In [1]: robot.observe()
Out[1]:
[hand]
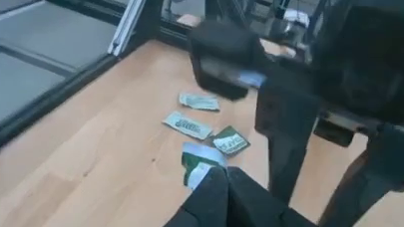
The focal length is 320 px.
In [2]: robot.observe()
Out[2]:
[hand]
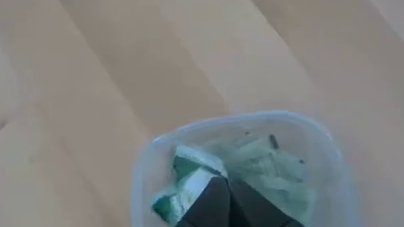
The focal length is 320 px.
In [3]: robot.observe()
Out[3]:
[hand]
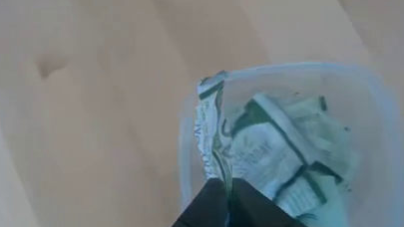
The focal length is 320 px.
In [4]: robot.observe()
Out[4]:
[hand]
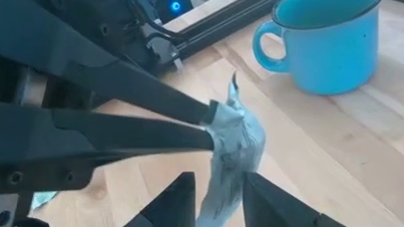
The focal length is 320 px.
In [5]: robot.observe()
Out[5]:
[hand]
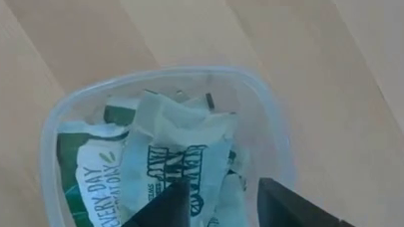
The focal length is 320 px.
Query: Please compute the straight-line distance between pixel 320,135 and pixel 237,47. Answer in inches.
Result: 2.4 inches
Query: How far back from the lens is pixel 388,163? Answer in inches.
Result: 6.7 inches
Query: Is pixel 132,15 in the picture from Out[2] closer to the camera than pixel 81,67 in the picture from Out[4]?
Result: No
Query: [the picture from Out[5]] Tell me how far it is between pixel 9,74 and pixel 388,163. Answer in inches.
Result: 7.7 inches
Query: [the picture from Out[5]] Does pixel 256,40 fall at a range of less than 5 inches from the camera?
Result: No
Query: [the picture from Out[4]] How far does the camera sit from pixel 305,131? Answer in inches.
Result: 13.7 inches
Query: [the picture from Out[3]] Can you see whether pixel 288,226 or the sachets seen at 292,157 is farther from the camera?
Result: The sachets seen at 292,157
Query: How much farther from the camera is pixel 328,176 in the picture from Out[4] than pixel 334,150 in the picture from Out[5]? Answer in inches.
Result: 5.1 inches
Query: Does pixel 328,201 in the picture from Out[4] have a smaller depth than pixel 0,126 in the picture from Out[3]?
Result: No
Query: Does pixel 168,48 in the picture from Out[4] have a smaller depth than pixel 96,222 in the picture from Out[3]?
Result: No
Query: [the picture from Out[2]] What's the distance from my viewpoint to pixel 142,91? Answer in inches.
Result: 7.3 inches
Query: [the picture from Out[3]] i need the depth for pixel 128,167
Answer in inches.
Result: 7.8 inches
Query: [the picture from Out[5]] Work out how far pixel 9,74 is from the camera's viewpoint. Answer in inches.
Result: 6.0 inches
